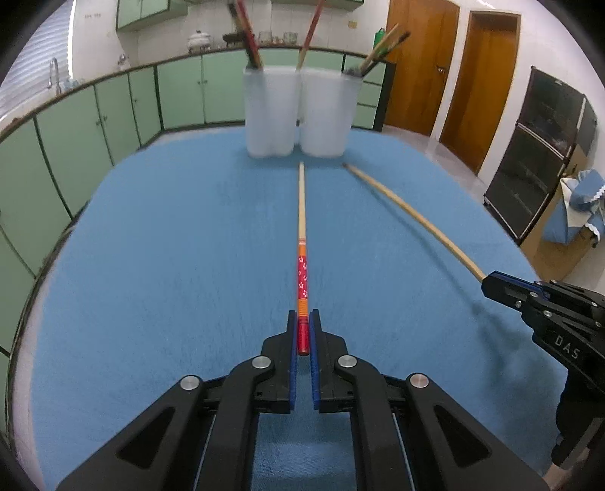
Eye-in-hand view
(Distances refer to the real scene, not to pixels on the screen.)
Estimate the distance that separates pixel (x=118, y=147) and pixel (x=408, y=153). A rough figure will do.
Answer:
My estimate is 1.73 m.
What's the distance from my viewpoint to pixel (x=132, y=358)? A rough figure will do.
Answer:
0.11 m from the camera.
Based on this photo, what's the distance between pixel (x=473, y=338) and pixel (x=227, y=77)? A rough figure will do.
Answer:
Just about 2.15 m.
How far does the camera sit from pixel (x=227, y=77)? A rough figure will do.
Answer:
1.42 m.
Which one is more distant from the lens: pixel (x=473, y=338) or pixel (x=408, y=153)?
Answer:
That's pixel (x=408, y=153).
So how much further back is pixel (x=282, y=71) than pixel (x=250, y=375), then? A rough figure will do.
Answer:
Something like 0.13 m.
